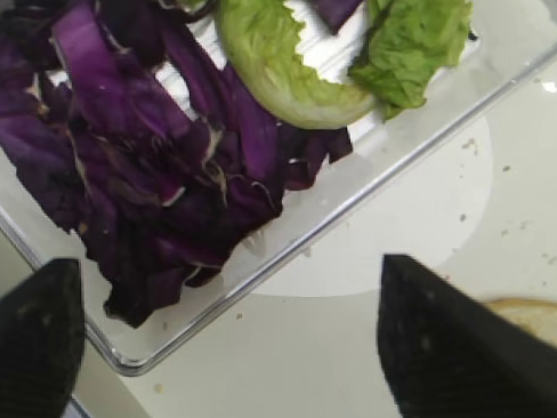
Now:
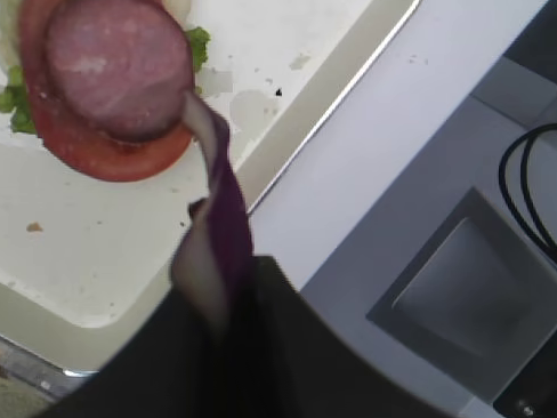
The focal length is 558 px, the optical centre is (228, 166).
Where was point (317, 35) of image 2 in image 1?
out of view
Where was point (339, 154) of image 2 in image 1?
out of view
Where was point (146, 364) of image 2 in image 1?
on the gripper
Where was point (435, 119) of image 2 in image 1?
out of view
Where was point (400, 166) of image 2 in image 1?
out of view
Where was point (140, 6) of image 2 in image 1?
out of view
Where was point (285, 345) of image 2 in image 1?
on the gripper
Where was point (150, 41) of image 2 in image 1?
out of view
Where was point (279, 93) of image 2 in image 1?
out of view
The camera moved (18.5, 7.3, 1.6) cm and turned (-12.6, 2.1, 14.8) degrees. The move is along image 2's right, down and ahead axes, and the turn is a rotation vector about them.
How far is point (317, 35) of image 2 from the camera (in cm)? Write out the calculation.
Match in image 1: out of view, so can't triangulate
Depth by eye ≈ 26.3 cm
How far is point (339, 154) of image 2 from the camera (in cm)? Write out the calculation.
Match in image 1: out of view, so can't triangulate
Depth by eye ≈ 28.2 cm
